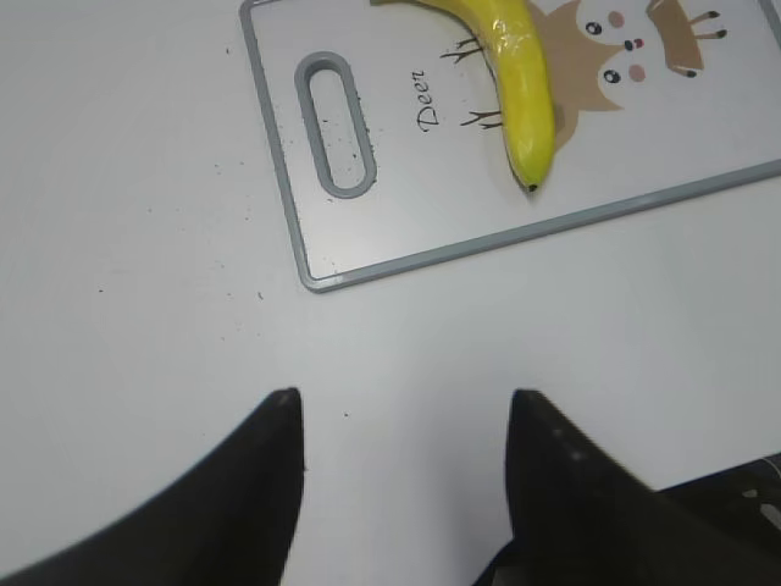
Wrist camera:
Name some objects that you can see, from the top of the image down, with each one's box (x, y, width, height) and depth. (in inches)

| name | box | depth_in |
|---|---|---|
| yellow banana | [408, 0, 147, 192] | 15.1 |
| white cutting board | [249, 0, 532, 291] | 15.6 |

